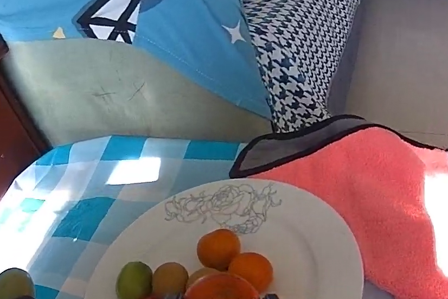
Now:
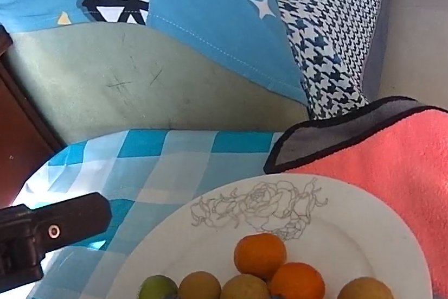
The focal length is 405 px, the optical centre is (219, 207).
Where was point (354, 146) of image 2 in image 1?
[306, 156]
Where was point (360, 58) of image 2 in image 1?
[327, 75]
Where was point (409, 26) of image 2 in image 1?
[380, 45]
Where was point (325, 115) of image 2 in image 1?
[288, 128]
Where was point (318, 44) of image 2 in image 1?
[284, 65]
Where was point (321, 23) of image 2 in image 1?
[289, 44]
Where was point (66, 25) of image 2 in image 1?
[61, 39]
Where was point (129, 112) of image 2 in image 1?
[112, 118]
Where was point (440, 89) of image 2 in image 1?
[404, 104]
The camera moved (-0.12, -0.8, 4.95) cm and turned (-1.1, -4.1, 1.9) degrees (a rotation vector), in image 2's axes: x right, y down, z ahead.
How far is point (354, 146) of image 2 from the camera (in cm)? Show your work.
In image 1: (306, 156)
Lens distortion: too large to triangulate
Depth by eye ≈ 27.5 cm
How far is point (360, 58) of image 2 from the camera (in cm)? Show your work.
In image 1: (327, 75)
Lens distortion: too large to triangulate
Depth by eye ≈ 54.1 cm
